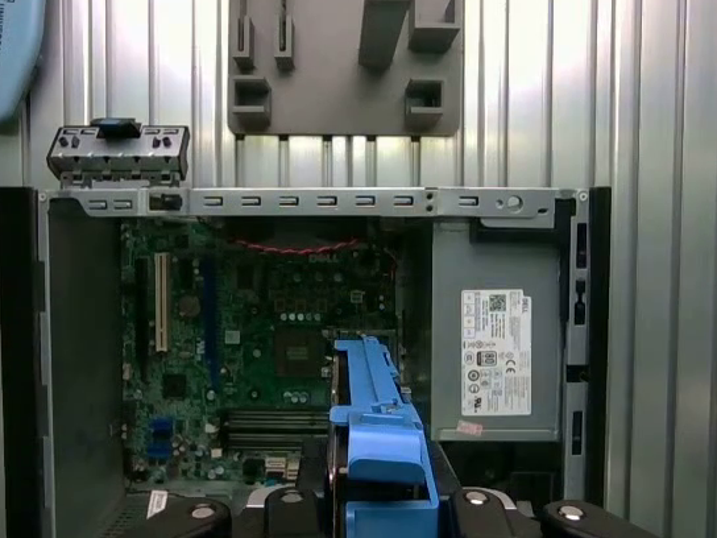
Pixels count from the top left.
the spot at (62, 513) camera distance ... 32.4 cm.
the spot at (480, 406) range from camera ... 32.3 cm.
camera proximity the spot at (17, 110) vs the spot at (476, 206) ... The spot at (476, 206).
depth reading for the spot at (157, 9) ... 46.2 cm.
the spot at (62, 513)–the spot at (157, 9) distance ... 41.6 cm.
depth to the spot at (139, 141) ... 33.8 cm.
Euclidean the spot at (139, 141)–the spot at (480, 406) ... 27.8 cm.
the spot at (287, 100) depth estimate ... 46.0 cm.
